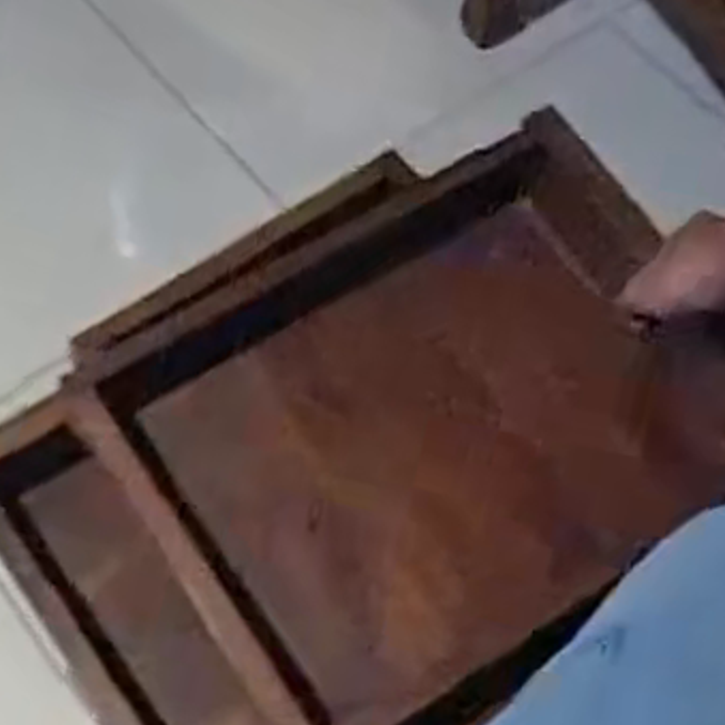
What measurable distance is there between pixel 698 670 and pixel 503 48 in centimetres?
111.0

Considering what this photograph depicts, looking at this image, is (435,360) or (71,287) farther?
(71,287)

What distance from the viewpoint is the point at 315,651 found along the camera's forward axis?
0.81 m

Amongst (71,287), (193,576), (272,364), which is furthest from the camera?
(71,287)

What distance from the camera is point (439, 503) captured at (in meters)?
0.85

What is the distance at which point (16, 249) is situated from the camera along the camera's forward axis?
1553 mm

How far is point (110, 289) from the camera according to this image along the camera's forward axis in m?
1.60

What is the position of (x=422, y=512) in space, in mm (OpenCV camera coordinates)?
(36, 90, 847)

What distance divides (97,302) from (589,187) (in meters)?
0.82

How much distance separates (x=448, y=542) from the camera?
83.8 centimetres

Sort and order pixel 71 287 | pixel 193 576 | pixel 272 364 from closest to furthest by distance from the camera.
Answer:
1. pixel 193 576
2. pixel 272 364
3. pixel 71 287

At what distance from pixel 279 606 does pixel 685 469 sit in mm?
261

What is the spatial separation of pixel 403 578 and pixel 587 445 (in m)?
0.14

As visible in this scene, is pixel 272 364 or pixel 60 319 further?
pixel 60 319

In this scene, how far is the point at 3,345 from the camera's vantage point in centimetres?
158.6

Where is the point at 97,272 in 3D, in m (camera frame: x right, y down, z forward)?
(-0.304, -0.103, 1.592)

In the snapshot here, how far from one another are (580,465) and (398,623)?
14.9cm

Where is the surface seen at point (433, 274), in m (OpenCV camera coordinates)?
(0.045, -0.056, 0.892)

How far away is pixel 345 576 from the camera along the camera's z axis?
2.705 feet

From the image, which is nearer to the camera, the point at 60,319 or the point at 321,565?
the point at 321,565

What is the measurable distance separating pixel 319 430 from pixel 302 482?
0.110 feet

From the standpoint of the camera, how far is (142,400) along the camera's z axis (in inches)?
32.89

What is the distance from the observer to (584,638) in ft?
1.54
